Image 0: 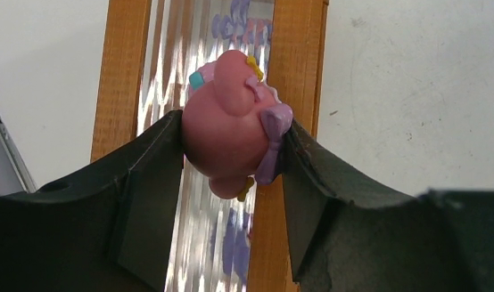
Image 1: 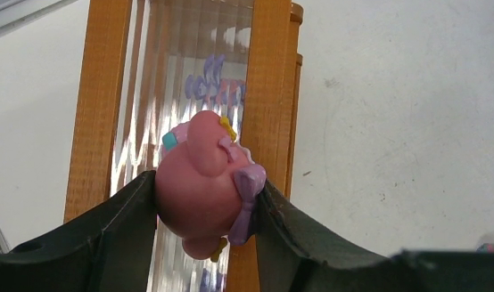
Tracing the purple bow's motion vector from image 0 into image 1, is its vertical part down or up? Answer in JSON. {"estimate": "down"}
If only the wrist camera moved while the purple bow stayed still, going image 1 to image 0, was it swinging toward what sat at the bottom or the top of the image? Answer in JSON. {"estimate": "the bottom"}
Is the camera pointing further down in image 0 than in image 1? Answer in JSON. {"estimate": "yes"}
